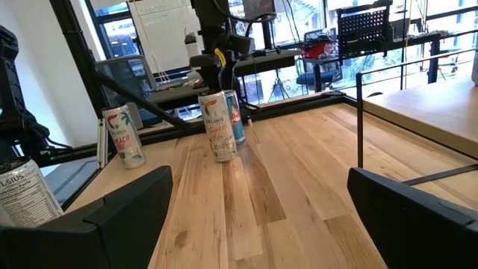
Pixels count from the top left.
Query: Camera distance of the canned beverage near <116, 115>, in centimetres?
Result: 55.3
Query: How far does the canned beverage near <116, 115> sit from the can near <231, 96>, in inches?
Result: 10.5
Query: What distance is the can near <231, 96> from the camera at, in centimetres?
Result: 55.6
